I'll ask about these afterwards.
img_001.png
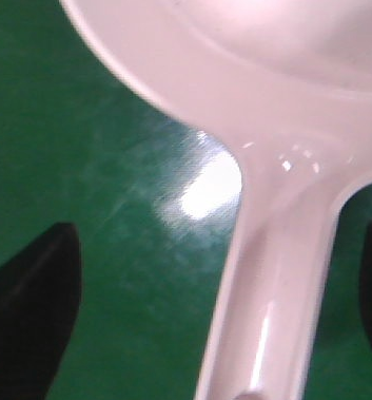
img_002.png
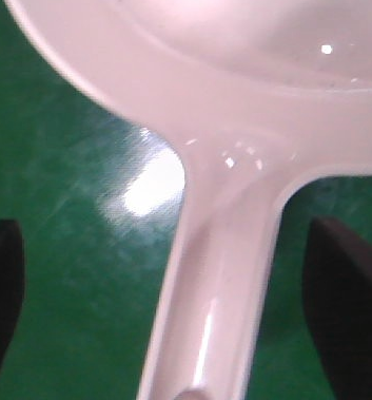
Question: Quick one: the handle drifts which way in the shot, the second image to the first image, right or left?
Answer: Right.

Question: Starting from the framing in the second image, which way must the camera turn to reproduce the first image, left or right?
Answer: Left.

